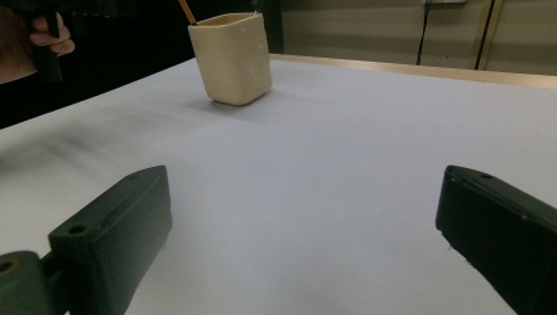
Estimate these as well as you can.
camera-to-holder at x=231, y=58 distance (inches) = 14.3
farther from viewpoint the spot at pixel x=534, y=151 vs the spot at pixel x=212, y=277 = spot at pixel x=534, y=151
extra depth of the spot at pixel x=331, y=51 over the spot at pixel x=375, y=15 (inches) = 9.5
viewer distance to the spot at pixel x=103, y=71 (inches) = 30.4
3D dist the spot at pixel x=183, y=200 to the holder at x=231, y=58 (inches) = 7.8
the spot at pixel x=355, y=168 depth (inches) = 10.1
the spot at pixel x=331, y=51 to the spot at pixel x=212, y=277 dist (inches) = 64.6
